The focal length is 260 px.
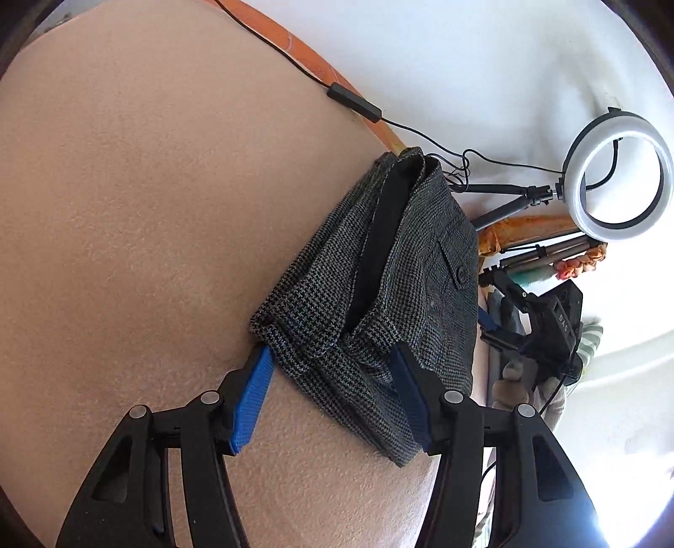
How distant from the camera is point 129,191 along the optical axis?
90 mm

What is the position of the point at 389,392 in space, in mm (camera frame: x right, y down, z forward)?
(35, 70, 147)

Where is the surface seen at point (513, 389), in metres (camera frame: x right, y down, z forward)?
(0.207, 0.126, 0.222)

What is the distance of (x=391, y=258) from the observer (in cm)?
15.5

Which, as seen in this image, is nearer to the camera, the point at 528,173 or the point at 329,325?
the point at 329,325

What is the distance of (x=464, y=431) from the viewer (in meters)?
0.06

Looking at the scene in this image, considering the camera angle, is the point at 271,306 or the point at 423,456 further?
the point at 423,456

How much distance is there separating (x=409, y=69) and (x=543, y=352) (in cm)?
38.5

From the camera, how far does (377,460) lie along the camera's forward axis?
6.41 inches

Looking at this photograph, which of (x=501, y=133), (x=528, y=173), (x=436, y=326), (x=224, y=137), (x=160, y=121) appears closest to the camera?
(x=160, y=121)

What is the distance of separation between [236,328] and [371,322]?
0.213ft

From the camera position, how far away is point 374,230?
0.16 meters

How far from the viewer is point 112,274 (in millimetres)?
80

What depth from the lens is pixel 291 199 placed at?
0.16 meters

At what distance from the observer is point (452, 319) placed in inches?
8.62

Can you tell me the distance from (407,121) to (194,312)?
0.38 m

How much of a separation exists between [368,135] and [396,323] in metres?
0.23
